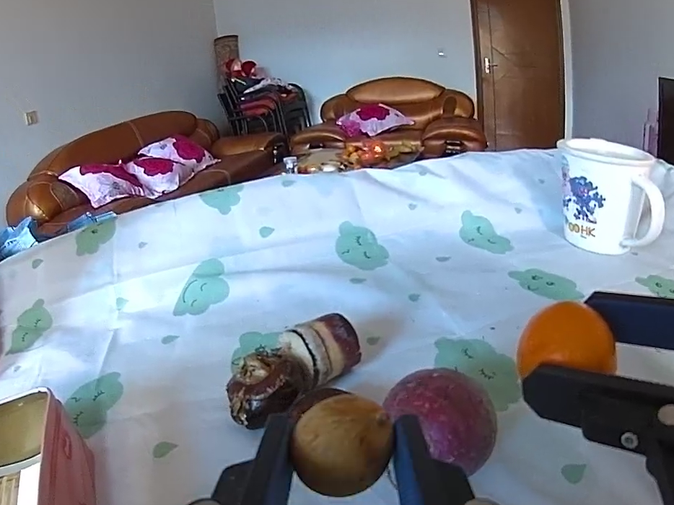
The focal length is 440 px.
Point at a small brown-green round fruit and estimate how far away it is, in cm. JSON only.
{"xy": [340, 444], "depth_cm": 10.3}
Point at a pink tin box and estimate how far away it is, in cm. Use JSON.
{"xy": [63, 458], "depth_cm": 16.6}
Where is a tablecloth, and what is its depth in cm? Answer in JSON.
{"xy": [182, 328], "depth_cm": 32.0}
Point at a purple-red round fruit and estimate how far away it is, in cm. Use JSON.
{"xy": [445, 418], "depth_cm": 16.3}
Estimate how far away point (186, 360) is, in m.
0.282
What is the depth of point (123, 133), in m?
2.609
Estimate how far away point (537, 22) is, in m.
3.201
